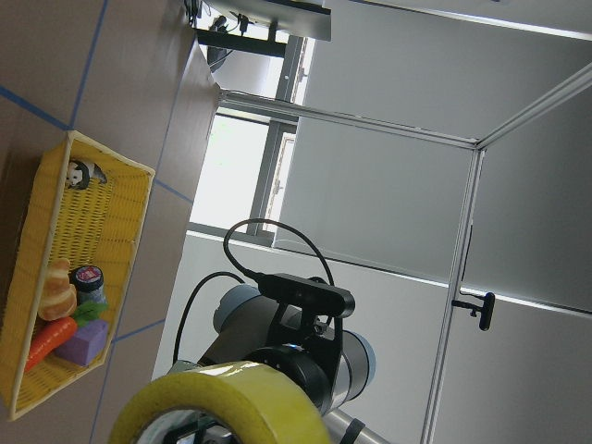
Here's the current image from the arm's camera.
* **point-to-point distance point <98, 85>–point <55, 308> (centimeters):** 37
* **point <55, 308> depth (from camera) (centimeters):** 64
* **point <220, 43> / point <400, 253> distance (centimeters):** 179
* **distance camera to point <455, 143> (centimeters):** 145
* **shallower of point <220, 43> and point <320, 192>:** point <220, 43>
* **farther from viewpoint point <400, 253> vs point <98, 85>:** point <400, 253>
